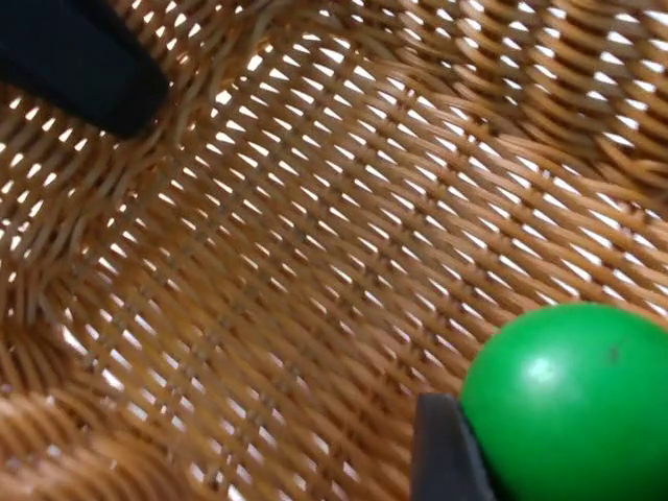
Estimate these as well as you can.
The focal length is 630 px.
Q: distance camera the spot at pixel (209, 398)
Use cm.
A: about 17.1cm
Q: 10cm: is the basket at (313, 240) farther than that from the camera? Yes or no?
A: yes
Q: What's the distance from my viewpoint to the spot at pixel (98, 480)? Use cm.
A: about 13.9cm
